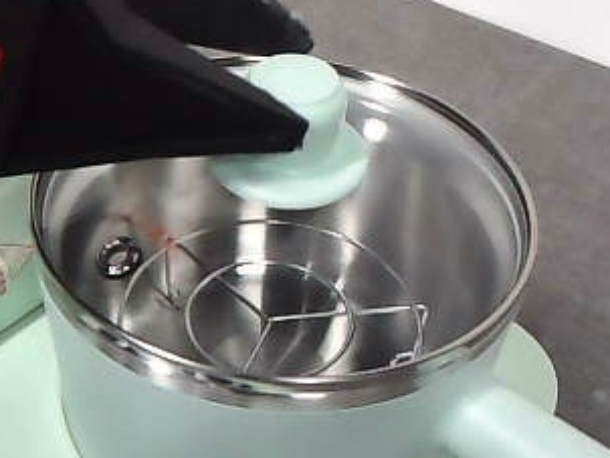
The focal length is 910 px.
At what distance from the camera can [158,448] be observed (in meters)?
0.264

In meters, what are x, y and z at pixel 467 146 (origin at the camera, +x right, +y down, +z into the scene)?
(0.054, -0.028, 0.317)

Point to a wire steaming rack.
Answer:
[297, 313]

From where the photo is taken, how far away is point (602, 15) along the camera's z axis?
662 mm

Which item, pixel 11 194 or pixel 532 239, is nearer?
pixel 532 239

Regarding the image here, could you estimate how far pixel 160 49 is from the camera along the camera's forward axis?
0.229m

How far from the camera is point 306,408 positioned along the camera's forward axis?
240 mm

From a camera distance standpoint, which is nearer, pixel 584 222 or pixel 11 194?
pixel 11 194

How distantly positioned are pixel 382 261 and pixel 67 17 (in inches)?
6.57

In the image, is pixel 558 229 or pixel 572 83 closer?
pixel 558 229

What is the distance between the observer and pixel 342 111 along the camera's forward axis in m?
0.263

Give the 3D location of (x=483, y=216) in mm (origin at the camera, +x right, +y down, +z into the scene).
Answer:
(59, -4, 310)

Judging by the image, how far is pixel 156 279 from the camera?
0.324 m

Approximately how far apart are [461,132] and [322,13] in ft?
1.315

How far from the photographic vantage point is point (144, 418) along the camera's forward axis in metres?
0.257

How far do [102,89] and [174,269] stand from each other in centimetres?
11.5

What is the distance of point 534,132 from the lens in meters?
0.600

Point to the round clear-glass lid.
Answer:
(378, 210)

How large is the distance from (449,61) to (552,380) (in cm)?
33.8
